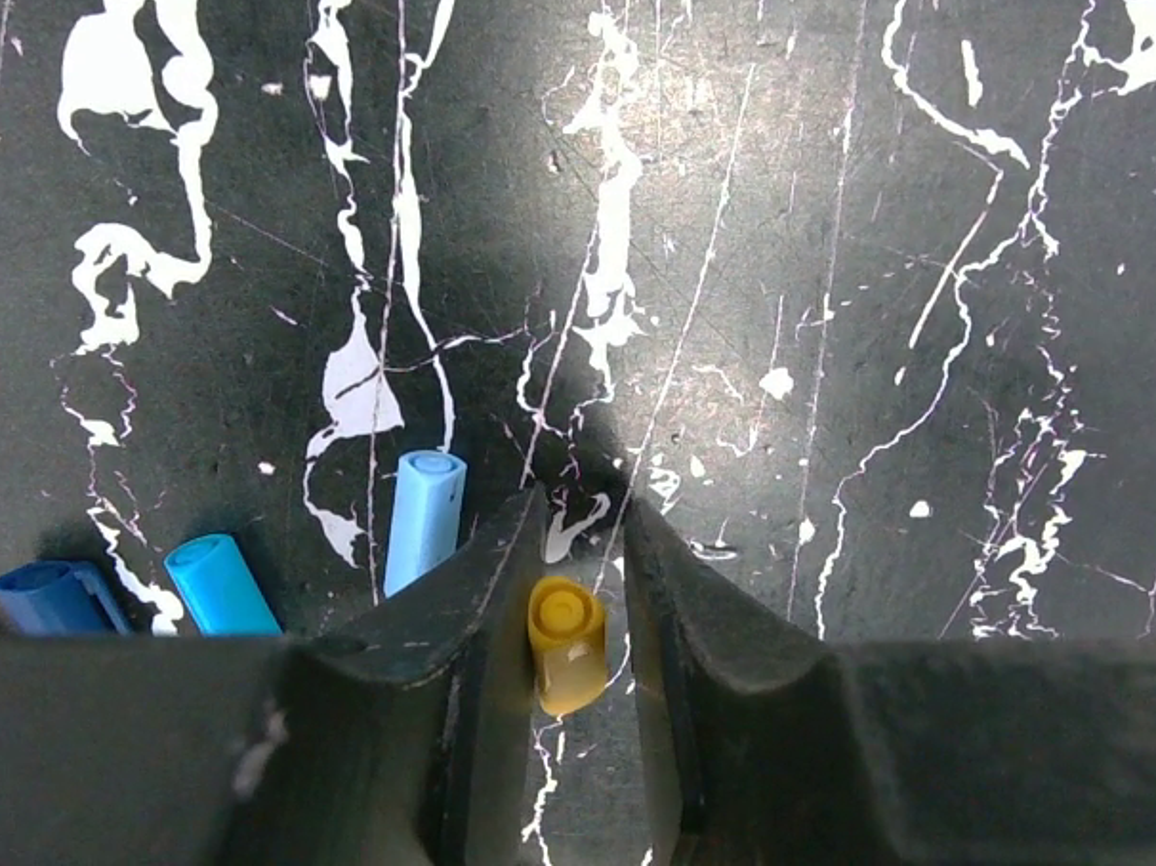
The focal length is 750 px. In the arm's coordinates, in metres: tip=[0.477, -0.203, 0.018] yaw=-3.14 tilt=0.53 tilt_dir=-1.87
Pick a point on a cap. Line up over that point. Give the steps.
Cap: pixel (563, 613)
Going straight down, the gripper lands at: (580, 503)
Offset right in the image ≈ -0.007 m
Offset up in the image ≈ -0.004 m
Image right, in the arm's axes = (cos(yaw), sin(yaw)) = (cos(-3.14), sin(-3.14)) = (-1.000, -0.002)
Image up, in the arm's axes = (-sin(yaw), cos(yaw)) = (0.002, -1.000)
Move = offset right × image right + offset up × image up = -0.007 × (-1.000, -0.002) + (-0.004) × (0.002, -1.000) = (0.007, 0.004) m
Goal = tip + move = (0.477, -0.203) + (0.007, 0.004) = (0.484, -0.199) m
Distance to move = √(0.007² + 0.004²) = 0.008 m
Lined up before the move (within 0.02 m)? 0.008 < 0.02, so yes
